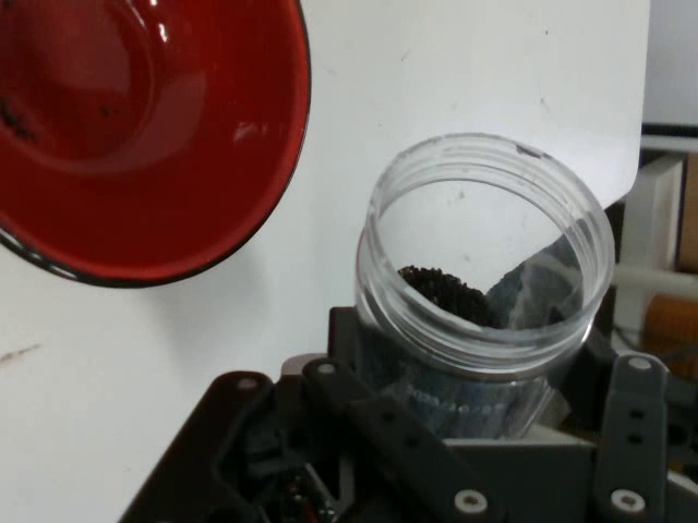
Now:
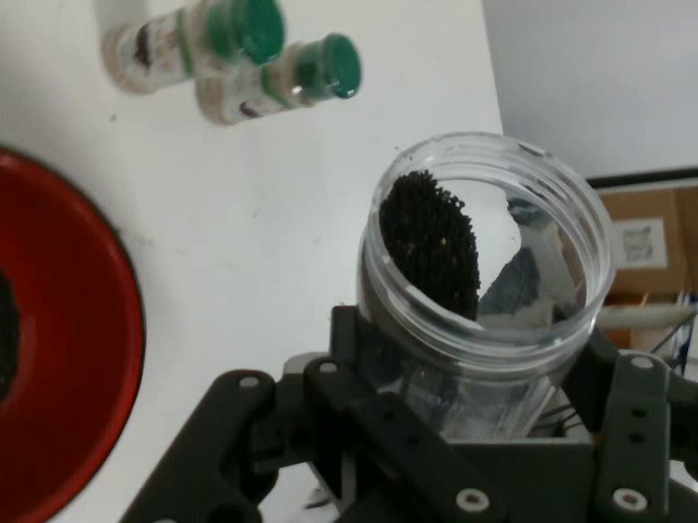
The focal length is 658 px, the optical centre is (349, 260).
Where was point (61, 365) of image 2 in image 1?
[216, 141]
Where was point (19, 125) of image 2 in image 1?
out of view
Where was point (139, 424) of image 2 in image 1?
[262, 235]
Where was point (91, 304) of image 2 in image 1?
[259, 82]
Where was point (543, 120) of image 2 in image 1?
[677, 65]
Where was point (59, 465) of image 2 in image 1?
[207, 232]
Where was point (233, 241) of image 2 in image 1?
[380, 80]
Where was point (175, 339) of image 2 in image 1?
[309, 162]
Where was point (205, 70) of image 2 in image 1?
out of view
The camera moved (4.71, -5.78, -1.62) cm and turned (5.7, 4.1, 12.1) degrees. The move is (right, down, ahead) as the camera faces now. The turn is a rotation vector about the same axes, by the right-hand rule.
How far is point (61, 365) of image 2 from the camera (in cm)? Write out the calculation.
Same point in image 1: (216, 141)
Lens distortion: small
Without the rotation = (216, 141) rotated by (-5.7, -4.1, -12.1) degrees = (153, 241)
Parallax in y = 241 - 365 = -124 px
Pixels from centre = 241 - 260 = -19 px
Depth = (focal length * move down - pixels from centre * move ahead) / parallax = (658 * (-5.78) - (-19) * (-1.62)) / (-124) = (-3803.24 - 30.78) / (-124) = -3834.02 / (-124) = 30.9 cm
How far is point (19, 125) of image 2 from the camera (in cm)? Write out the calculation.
Same point in image 1: out of view, so can't triangulate
Depth by eye ~ 32.7 cm
